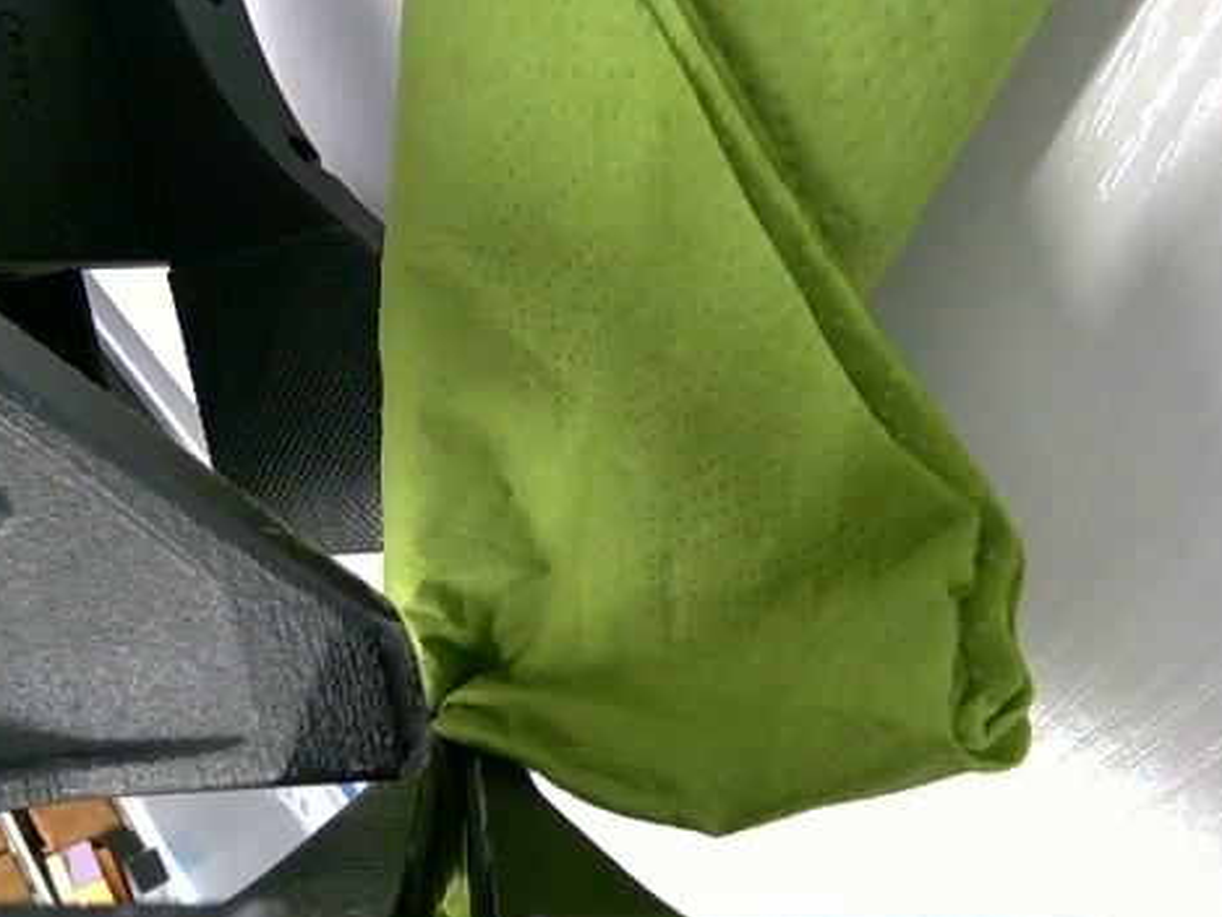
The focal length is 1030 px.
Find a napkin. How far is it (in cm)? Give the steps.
Pixel: (677, 445)
Edges: (384, 380), (937, 407)
Span in pixels = √((937 - 384)² + (407 - 380)²) = 554 px
Actual span ≈ 6.3 cm
Distance from the camera = focal length · actual span / span in pixels = 1030 · 6.3 / 554 = 11.7 cm
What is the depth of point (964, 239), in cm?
9.4
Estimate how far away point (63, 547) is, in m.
0.07
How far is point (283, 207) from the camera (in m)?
0.15
